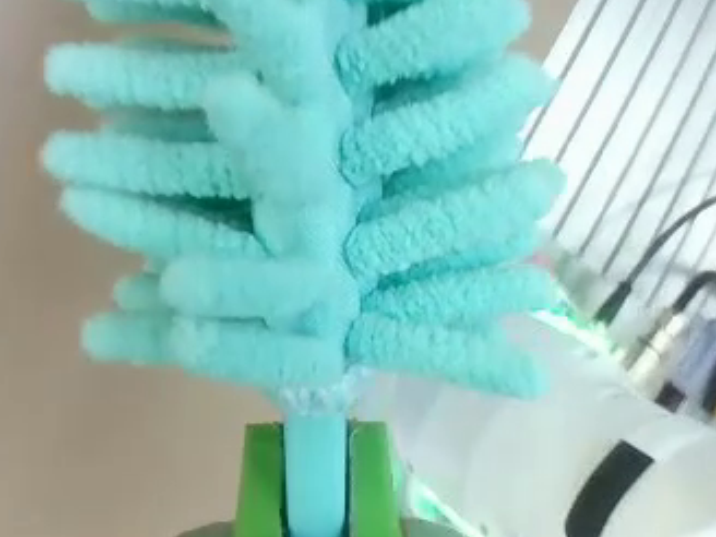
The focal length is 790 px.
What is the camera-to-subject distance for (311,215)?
107mm

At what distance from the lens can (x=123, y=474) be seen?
1.113 feet

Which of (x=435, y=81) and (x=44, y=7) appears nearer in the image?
(x=435, y=81)

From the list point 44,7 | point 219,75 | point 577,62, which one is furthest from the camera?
point 577,62

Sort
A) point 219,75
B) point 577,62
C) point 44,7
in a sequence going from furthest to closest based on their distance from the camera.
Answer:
point 577,62, point 44,7, point 219,75

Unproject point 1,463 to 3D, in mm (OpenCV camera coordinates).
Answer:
(-153, 85, 311)

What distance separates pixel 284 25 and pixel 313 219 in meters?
0.026

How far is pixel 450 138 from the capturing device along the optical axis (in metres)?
0.111

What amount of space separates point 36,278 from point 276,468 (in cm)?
20.7

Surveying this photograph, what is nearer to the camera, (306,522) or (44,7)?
(306,522)

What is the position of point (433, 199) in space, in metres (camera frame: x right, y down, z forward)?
(0.011, -0.010, 0.116)

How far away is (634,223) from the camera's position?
24.52 inches

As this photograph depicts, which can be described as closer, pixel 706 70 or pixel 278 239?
pixel 278 239

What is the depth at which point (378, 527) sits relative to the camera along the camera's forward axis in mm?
117

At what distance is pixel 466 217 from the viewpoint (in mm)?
114

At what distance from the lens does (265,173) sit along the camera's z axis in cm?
10.4

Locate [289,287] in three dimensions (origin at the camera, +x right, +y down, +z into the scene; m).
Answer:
(-0.009, 0.003, 0.108)

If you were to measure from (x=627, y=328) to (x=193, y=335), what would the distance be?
0.584 m

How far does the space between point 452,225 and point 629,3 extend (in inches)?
21.59

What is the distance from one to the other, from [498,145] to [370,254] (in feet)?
0.085

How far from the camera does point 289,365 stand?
0.113 m

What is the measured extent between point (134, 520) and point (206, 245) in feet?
0.914

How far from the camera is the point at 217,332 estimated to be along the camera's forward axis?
112 mm
